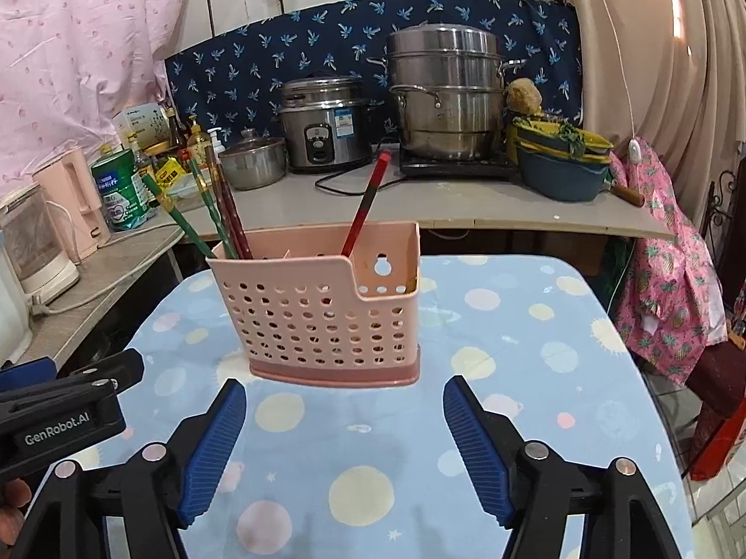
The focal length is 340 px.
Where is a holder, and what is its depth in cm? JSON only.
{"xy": [325, 314], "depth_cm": 28.7}
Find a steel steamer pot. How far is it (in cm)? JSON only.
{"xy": [444, 92], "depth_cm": 58.5}
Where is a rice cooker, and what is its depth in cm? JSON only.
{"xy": [325, 123], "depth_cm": 75.8}
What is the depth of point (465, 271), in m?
0.471
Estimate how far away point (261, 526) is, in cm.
21.8
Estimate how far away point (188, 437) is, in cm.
7.9
